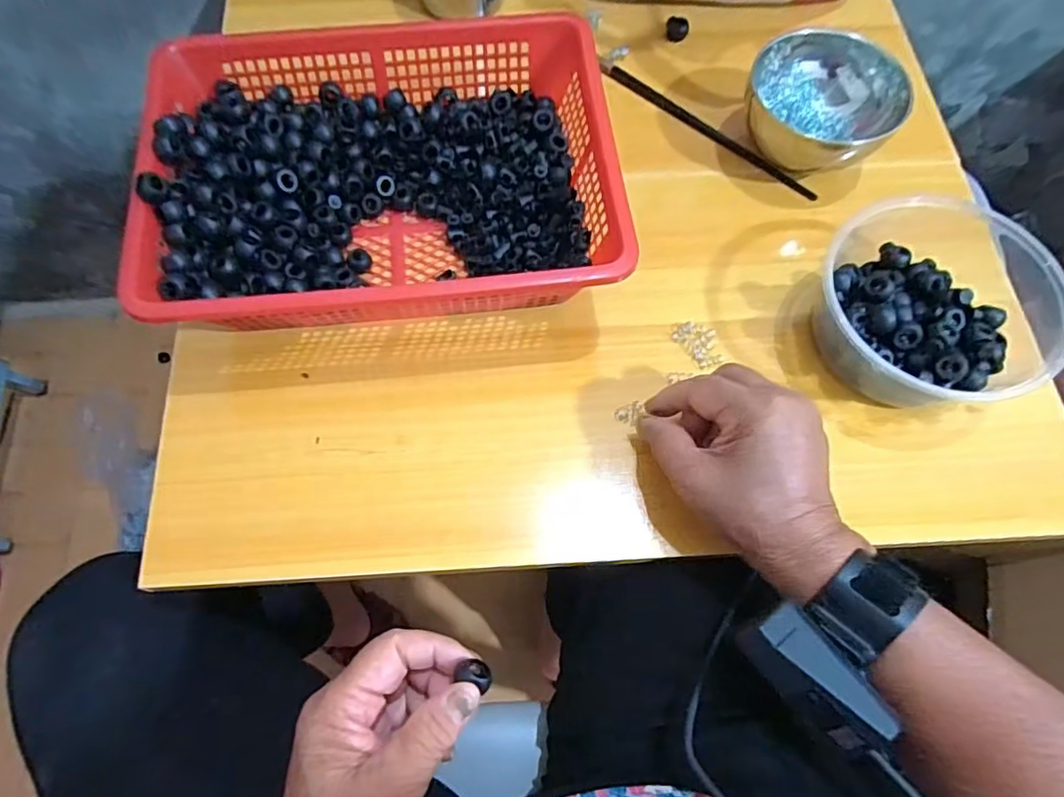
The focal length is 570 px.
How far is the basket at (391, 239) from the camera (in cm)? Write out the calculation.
Edge pixels: (128, 198), (621, 167)
True span ~ 34.1 cm
Span in the image = sqrt((621 - 128)**2 + (198 - 167)**2) = 494 px
Depth = focal length * true span / span in the image = 570 * 34.1 / 494 = 39.3 cm
